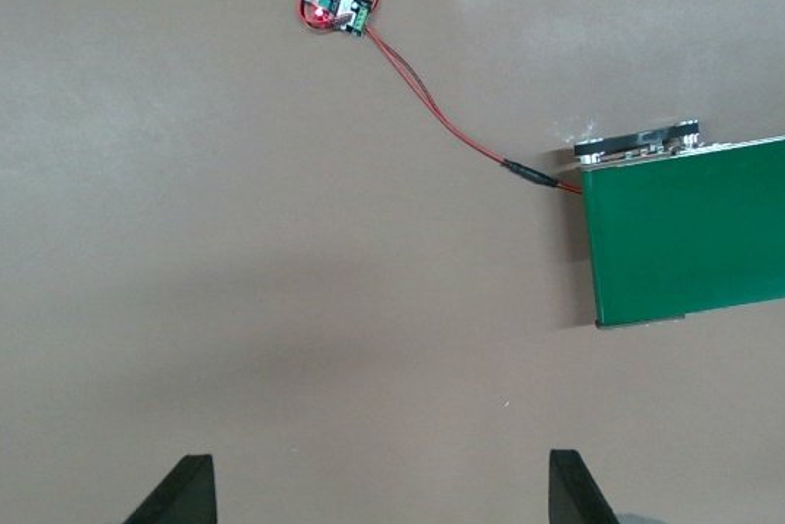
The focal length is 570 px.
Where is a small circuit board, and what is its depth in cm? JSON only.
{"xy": [350, 9], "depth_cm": 54.2}
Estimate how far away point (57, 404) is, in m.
0.650
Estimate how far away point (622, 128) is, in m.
0.567
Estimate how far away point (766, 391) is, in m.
0.621
